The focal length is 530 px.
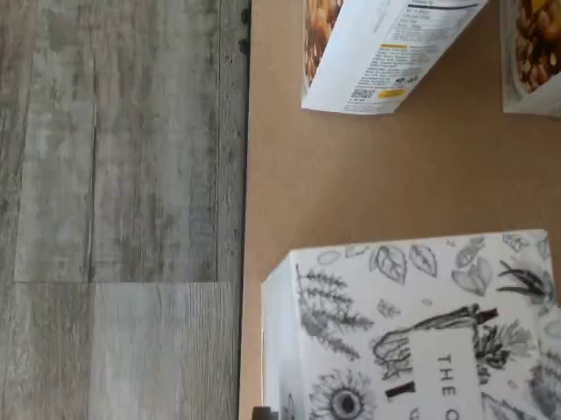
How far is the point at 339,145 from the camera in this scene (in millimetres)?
320

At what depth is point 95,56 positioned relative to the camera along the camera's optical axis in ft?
1.28

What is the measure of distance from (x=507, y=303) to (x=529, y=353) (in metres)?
0.01

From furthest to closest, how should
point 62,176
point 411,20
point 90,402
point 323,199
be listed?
point 62,176 > point 90,402 > point 323,199 > point 411,20

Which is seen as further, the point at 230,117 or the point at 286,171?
the point at 230,117

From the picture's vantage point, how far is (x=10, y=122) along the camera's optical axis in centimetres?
37.5

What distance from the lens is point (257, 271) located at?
11.95 inches

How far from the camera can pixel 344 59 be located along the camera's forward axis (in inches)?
9.90

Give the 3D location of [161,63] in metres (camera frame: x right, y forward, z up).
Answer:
(-0.094, 0.395, 0.116)

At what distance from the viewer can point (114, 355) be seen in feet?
1.17

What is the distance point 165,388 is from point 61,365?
6.9 cm

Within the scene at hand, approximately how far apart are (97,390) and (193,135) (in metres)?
0.19

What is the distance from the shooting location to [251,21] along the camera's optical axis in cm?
33.2

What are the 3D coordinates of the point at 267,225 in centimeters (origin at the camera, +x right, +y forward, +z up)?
(-1.2, 30.8, -0.3)

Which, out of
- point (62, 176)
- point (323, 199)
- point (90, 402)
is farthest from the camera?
point (62, 176)

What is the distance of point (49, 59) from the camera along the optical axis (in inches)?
15.19

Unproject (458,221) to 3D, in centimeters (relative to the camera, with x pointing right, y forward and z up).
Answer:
(10.3, 31.9, -0.1)

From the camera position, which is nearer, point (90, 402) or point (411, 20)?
point (411, 20)

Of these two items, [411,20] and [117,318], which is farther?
[117,318]

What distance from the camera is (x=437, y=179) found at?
0.32 metres

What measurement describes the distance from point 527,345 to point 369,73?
176 millimetres

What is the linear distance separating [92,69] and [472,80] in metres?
0.27

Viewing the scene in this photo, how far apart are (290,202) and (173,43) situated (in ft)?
0.57
